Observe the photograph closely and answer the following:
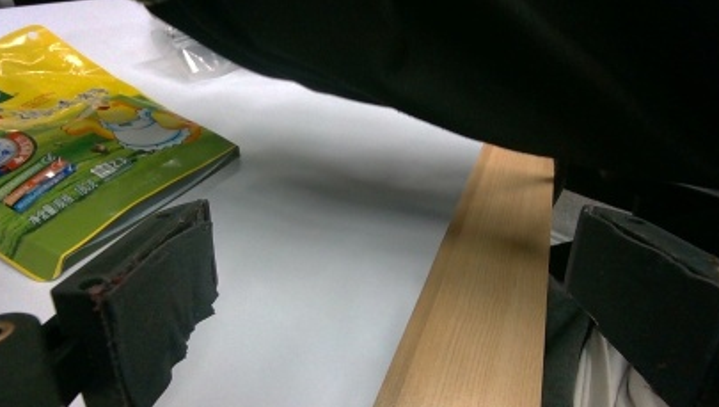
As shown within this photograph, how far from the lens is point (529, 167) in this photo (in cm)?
38.4

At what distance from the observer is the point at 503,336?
0.717ft

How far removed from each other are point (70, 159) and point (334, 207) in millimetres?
147

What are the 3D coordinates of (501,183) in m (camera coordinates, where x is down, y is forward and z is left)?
(-0.018, 0.349, -0.128)

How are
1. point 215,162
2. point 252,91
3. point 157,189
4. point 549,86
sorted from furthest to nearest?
point 252,91 → point 215,162 → point 157,189 → point 549,86

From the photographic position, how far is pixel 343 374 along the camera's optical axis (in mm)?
163

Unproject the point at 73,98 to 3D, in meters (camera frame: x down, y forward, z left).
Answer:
(-0.072, 0.260, 0.196)

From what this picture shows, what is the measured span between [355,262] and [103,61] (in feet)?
1.01

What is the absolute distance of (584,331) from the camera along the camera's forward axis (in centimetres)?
27.1

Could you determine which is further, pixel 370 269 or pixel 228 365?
pixel 370 269

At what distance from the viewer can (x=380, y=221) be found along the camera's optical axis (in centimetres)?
24.7

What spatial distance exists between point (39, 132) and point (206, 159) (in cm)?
8.9

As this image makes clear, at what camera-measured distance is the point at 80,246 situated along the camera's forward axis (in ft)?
0.56

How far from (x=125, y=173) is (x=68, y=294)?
17.4 centimetres

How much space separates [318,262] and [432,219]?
0.293 ft

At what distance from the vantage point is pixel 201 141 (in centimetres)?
24.5

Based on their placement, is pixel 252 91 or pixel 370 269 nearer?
pixel 370 269

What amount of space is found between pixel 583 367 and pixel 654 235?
0.23 m

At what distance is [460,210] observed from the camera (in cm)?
30.6

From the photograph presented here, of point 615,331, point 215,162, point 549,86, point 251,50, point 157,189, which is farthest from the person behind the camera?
point 215,162

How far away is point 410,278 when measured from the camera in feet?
0.70

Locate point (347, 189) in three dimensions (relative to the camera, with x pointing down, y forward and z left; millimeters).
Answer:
(-10, 266, 9)

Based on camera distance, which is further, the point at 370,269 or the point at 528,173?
the point at 528,173
